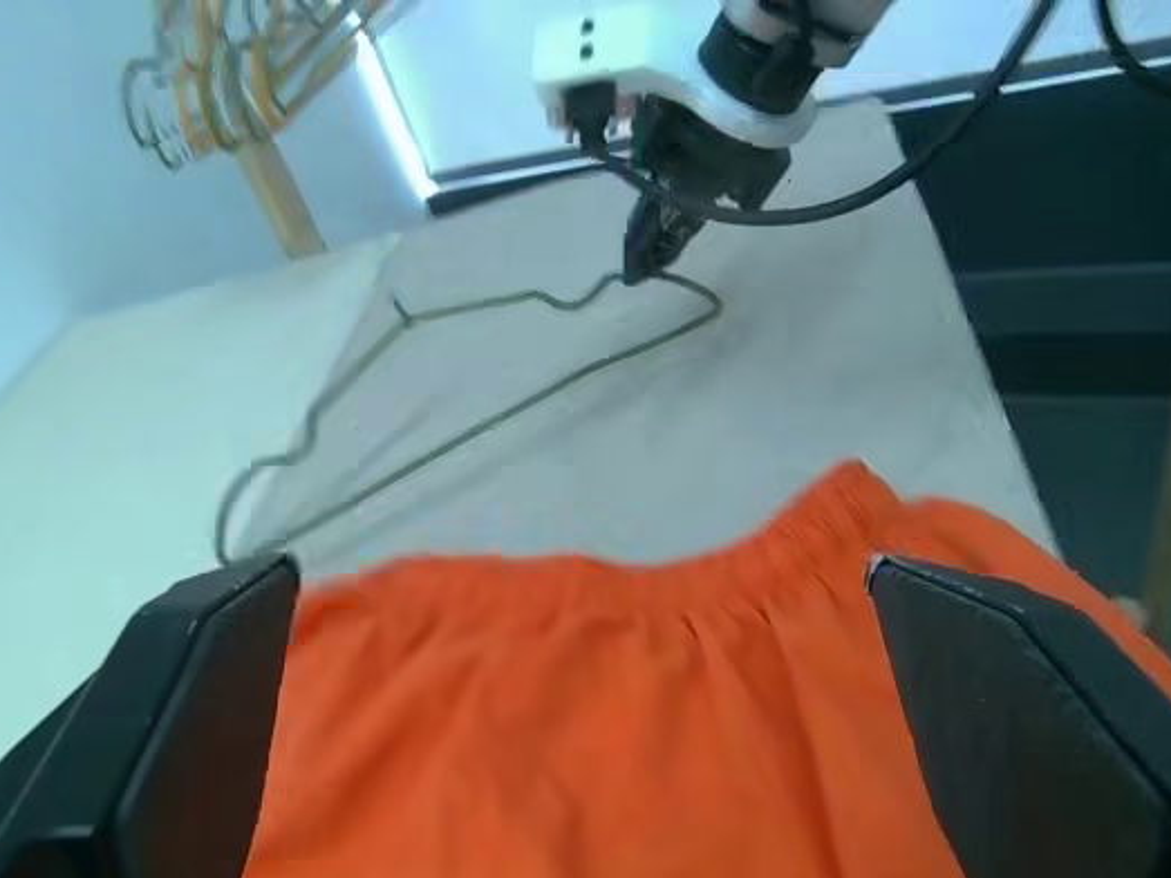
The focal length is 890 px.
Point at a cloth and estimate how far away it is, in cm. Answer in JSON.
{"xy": [578, 794], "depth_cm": 28.3}
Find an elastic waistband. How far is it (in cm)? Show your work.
Pixel: (847, 509)
Edges: (440, 613), (900, 512)
Apparent size = √((900 - 440)² + (613 - 512)²) = 471 px
True size ≈ 17.9 cm
Depth = focal length × true size / apparent size = 890 × 17.9 / 471 = 33.8 cm
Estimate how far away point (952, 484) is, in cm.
33.8
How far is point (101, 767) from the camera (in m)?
0.06
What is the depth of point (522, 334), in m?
0.55
